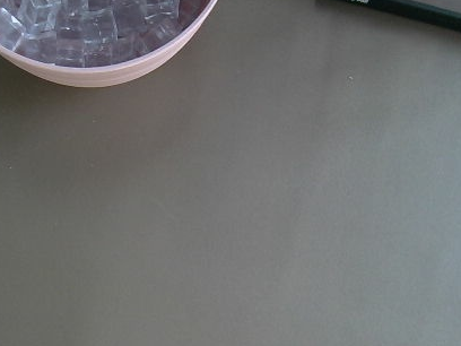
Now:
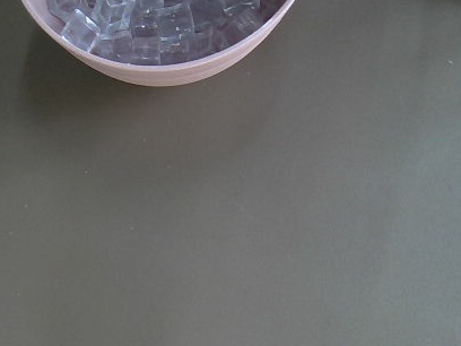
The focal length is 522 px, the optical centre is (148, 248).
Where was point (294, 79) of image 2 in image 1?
[212, 86]
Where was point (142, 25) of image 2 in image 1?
[67, 27]
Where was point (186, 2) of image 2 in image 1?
[110, 8]
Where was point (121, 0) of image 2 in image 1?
[47, 2]
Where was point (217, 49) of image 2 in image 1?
[138, 54]
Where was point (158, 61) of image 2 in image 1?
[82, 63]
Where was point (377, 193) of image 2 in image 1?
[285, 195]
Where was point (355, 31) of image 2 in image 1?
[268, 44]
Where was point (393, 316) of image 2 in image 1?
[297, 308]
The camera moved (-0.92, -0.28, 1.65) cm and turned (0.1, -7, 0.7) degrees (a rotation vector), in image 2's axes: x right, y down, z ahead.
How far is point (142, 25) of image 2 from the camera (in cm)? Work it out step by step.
Match in image 1: (67, 27)
Lens distortion: small
Without the rotation = (67, 27) rotated by (-0.1, 7, -0.7) degrees = (129, 31)
Shift in x = 129 − 142 = -13 px
Pixels from centre = 129 − 148 = -19 px
Depth = (focal length × move right − pixels from centre × move ahead) / shift = (522 × (-0.92) − (-19) × 1.65) / (-13) = (-480.24 − (-31.35)) / (-13) = -448.89 / (-13) = 34.5 cm
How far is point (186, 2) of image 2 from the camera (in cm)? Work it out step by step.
Match in image 1: (110, 8)
Lens distortion: small
Without the rotation = (110, 8) rotated by (-0.1, 7, -0.7) degrees = (171, 10)
Shift in x = 171 − 186 = -15 px
Pixels from centre = 171 − 148 = 23 px
Depth = (focal length × move right − pixels from centre × move ahead) / shift = (522 × (-0.92) − 23 × 1.65) / (-15) = (-480.24 − 37.95) / (-15) = -518.19 / (-15) = 34.5 cm
